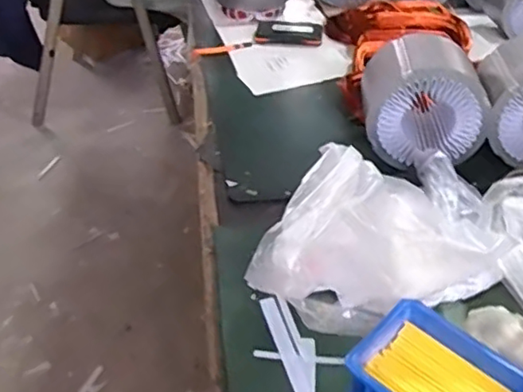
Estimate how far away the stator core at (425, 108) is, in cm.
78.8
